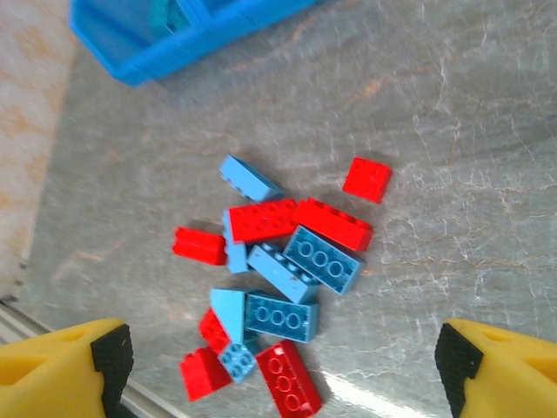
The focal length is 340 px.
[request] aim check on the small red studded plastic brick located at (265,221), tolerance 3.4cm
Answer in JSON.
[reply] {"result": false}
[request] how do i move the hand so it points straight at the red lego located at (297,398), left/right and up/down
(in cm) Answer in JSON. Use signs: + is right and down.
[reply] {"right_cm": 1.2, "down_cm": 20.0}
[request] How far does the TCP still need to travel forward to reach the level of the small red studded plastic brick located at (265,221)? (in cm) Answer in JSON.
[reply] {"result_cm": 20.6}
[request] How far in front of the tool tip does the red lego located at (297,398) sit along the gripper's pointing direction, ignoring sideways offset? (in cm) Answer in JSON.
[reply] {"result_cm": 11.8}
